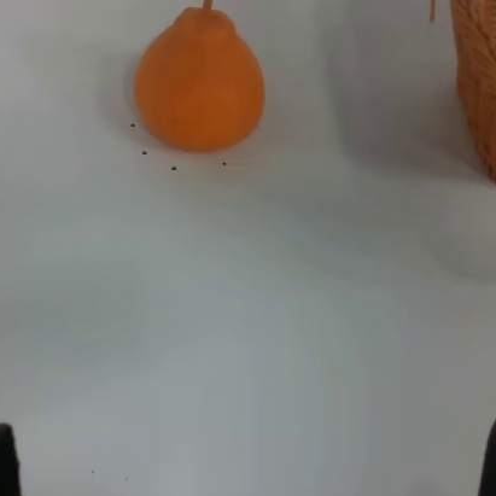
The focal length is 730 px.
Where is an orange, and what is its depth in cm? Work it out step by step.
Pixel: (199, 85)
Opposite edges: (162, 34), (236, 143)
Span in the image = √((236 - 162)² + (143 - 34)²) = 132 px
True span ≈ 8.0 cm
Depth = focal length × true span / span in the image = 730 × 8.0 / 132 = 44.2 cm
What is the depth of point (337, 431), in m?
0.384
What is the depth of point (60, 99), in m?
0.518
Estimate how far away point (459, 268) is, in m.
0.441
